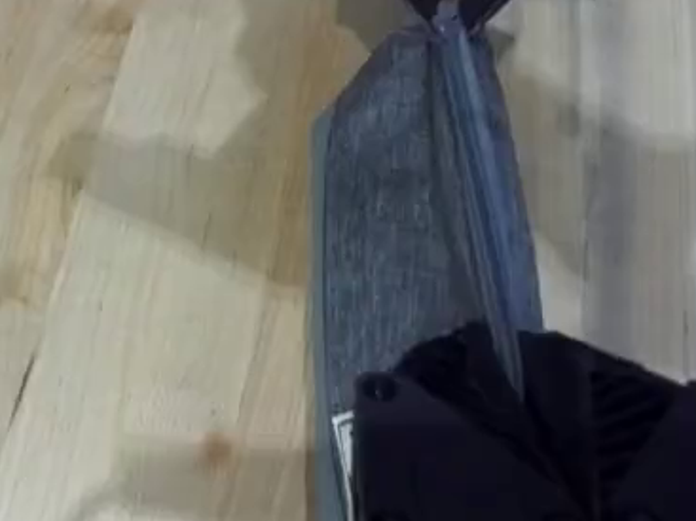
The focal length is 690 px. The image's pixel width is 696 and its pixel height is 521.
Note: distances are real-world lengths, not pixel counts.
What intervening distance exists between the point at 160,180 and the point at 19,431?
0.406ft

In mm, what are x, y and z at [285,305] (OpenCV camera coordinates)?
(-27, 20, 297)

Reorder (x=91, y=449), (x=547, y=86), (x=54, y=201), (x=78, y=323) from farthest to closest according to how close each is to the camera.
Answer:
1. (x=547, y=86)
2. (x=54, y=201)
3. (x=78, y=323)
4. (x=91, y=449)

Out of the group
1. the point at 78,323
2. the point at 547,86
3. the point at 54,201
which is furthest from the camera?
the point at 547,86

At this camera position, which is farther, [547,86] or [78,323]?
[547,86]

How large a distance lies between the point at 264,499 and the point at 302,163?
151 mm

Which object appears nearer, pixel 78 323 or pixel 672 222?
pixel 78 323

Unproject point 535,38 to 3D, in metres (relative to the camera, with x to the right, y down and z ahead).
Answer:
(0.095, -0.112, 0.357)

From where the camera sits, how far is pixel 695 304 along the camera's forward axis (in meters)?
0.301

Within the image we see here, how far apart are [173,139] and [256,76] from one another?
0.052 m

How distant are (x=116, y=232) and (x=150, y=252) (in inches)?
0.75

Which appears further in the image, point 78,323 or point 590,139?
point 590,139

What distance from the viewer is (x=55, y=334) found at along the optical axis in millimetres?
289

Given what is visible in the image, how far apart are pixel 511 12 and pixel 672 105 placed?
0.093 m

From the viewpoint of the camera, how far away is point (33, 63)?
0.345 meters

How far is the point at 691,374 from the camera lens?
288 mm

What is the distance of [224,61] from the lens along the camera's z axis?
347 mm

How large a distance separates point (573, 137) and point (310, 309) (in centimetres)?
15.2

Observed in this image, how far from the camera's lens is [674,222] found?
31.7cm

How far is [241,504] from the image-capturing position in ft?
0.865

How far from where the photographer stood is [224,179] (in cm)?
32.1

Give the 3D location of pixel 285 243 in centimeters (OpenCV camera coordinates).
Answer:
(-2.8, -0.7, 30.8)

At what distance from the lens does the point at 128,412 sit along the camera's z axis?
27.7cm
